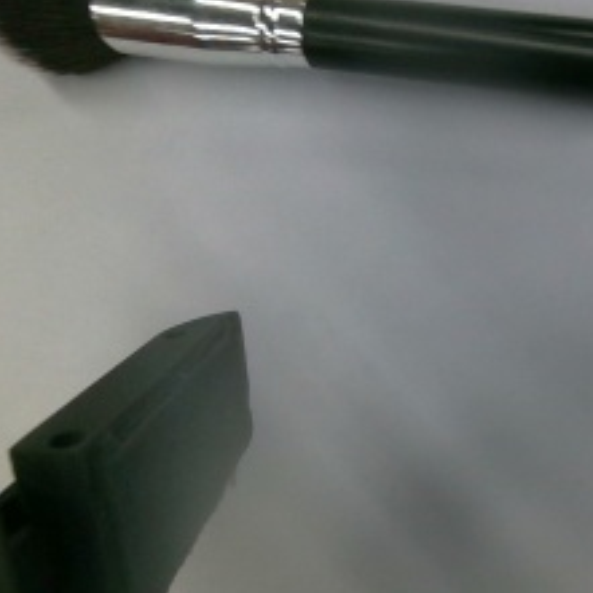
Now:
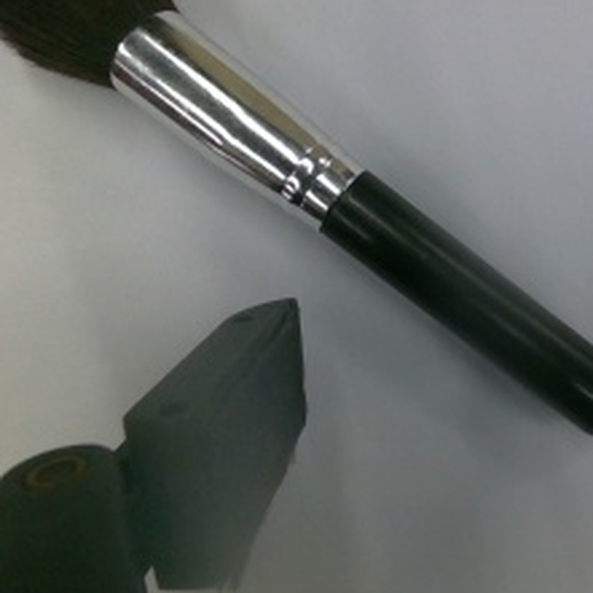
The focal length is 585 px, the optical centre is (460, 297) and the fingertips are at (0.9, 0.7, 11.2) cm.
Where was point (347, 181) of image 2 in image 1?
[302, 3]
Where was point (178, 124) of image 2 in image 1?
[163, 45]
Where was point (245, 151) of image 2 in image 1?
[216, 29]
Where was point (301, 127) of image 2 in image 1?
out of view
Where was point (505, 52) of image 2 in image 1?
out of view
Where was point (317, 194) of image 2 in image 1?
[286, 28]
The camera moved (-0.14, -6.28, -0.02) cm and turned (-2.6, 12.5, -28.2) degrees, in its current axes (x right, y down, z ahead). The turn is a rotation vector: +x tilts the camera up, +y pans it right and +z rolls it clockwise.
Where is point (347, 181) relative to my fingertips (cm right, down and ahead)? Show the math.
Same point in image 1: (302, 3)
Lens distortion: small
Without the rotation = (302, 3) rotated by (2.6, -12.5, 28.2) degrees = (339, -124)
Disparity in y = -124 − 181 = -305 px
Pixels from centre = -124 − 297 = -421 px
Depth = (focal length × move down − pixels from centre × move ahead) / disparity = (585 × (-6.28) − (-421) × (-0.02)) / (-305) = (-3673.8 − 8.42) / (-305) = -3682.22 / (-305) = 12.1 cm
Right of the camera = (x − centre x) × depth / focal length = (347 − 460) × 12.1 / 585 = -2.3 cm
Down from the camera = (y − centre y) × depth / focal length = (181 − 297) × 12.1 / 585 = -2.4 cm
Offset = (right, down, depth) − fingertips = (-2.3, -2.4, 12.1) − (0.9, 0.7, 11.2) = (-3.2, -3.1, 0.9) cm
Would the fingertips close on that exact spot? no
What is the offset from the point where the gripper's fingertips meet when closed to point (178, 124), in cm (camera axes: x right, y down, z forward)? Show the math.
Same point in image 1: (163, 45)
Lens distortion: small
Without the rotation = (163, 45) rotated by (2.6, -12.5, 28.2) degrees = (171, -181)
Disparity in y = -181 − 124 = -305 px
Pixels from centre = -181 − 297 = -478 px
Depth = (focal length × move down − pixels from centre × move ahead) / disparity = (585 × (-6.28) − (-478) × (-0.02)) / (-305) = (-3673.8 − 9.56) / (-305) = -3683.36 / (-305) = 12.1 cm
Right of the camera = (x − centre x) × depth / focal length = (178 − 460) × 12.1 / 585 = -5.8 cm
Down from the camera = (y − centre y) × depth / focal length = (124 − 297) × 12.1 / 585 = -3.6 cm
Offset = (right, down, depth) − fingertips = (-5.8, -3.6, 12.1) − (0.9, 0.7, 11.2) = (-6.7, -4.3, 0.9) cm
Would the fingertips close on that exact spot? no
